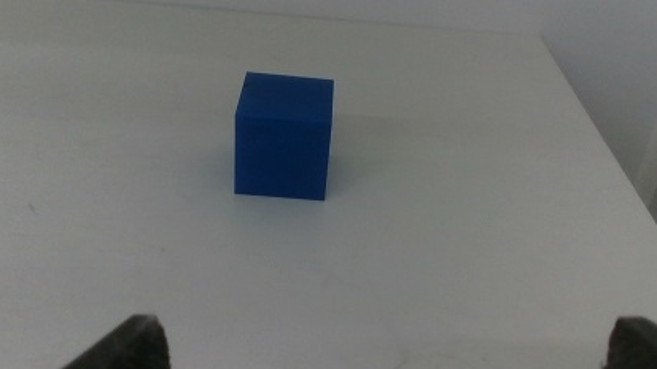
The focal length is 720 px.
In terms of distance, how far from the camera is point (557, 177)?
0.457m

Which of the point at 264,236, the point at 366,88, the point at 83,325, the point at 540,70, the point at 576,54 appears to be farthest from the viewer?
the point at 576,54

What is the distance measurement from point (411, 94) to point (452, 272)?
19.2 centimetres

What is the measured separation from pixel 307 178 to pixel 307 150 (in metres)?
0.018

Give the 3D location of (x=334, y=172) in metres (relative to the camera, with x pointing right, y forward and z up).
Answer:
(0.004, 0.431, 0.007)

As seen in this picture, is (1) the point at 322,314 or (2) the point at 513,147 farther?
(2) the point at 513,147

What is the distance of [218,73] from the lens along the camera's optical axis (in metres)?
0.517

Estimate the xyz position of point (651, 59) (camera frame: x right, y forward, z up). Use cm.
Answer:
(30.1, 66.3, 11.7)

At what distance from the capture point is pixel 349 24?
2.037ft

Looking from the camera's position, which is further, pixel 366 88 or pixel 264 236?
pixel 366 88

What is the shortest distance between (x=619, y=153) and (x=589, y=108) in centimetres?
6.3

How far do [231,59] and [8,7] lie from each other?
17.8cm

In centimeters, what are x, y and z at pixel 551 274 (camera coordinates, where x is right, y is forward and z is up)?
(11.7, 37.7, -4.7)

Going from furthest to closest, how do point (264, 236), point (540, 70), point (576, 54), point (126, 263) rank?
point (576, 54), point (540, 70), point (264, 236), point (126, 263)

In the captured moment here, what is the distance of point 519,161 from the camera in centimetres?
46.6

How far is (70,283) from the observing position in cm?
33.3

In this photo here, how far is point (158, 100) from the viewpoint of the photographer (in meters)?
0.475

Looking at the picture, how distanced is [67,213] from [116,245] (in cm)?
3.5

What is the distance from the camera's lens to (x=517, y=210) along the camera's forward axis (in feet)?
1.379

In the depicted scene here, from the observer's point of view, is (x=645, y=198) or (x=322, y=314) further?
(x=645, y=198)

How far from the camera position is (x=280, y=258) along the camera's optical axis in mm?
363

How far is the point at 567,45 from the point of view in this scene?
0.655m

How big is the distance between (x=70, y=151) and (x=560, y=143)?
0.317 meters
